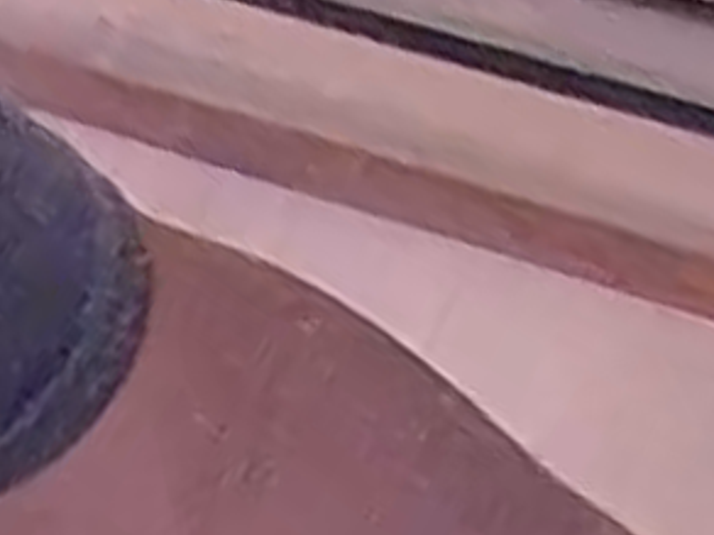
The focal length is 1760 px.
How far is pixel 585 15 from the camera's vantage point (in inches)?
34.48

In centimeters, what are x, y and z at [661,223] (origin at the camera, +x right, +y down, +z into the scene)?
(13.2, -1.9, 76.3)

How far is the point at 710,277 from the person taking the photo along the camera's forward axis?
2.479ft

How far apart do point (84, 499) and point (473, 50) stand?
492 mm

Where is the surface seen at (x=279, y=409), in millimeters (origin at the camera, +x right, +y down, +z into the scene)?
(-17, 31, 393)

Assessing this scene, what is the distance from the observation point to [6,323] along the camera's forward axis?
31.7 cm

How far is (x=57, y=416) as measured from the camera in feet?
1.074

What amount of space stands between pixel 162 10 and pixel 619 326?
0.266 m

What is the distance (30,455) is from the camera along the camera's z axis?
0.327 metres

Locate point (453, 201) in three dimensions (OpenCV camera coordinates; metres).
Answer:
(0.043, -0.029, 0.785)

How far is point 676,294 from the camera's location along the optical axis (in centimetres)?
76.0

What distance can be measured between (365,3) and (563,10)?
10.4cm

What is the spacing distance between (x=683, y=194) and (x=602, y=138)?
0.151 feet

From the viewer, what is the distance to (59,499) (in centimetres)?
36.3

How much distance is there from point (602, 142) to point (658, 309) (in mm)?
79

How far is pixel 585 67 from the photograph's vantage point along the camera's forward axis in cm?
84.7

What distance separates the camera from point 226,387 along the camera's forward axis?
38.2cm
